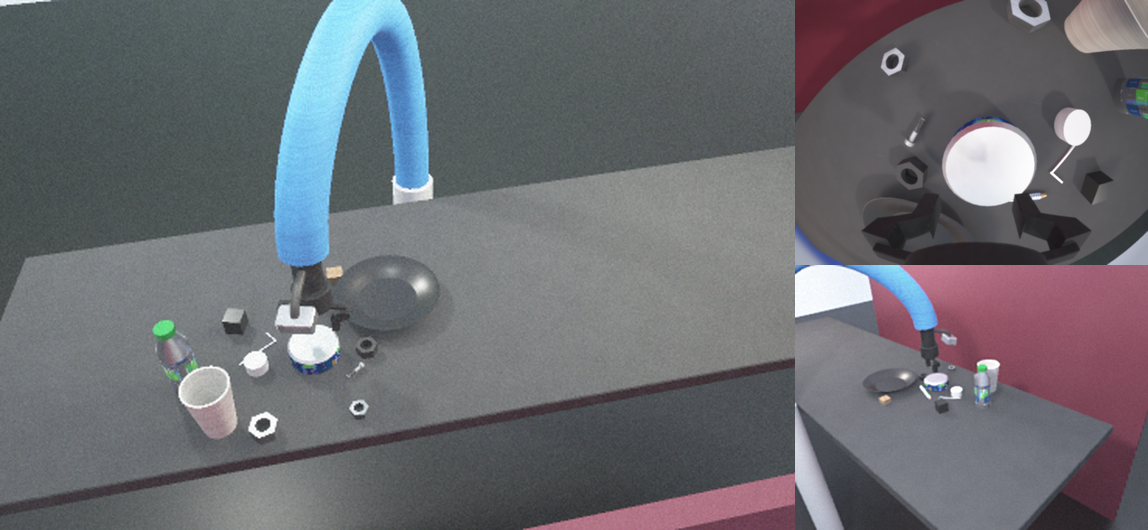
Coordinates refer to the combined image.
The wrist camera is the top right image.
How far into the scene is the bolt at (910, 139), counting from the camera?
approximately 14.9 cm
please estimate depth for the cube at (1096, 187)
approximately 13.4 cm
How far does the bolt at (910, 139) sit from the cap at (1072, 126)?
approximately 16.4 cm
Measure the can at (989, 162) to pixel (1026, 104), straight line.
approximately 7.0 cm
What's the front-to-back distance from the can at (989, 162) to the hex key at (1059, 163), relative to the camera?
approximately 3.2 cm
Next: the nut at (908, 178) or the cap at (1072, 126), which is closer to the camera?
the cap
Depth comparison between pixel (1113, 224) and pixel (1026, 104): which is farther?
pixel (1113, 224)
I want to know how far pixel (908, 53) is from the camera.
approximately 13.6 cm
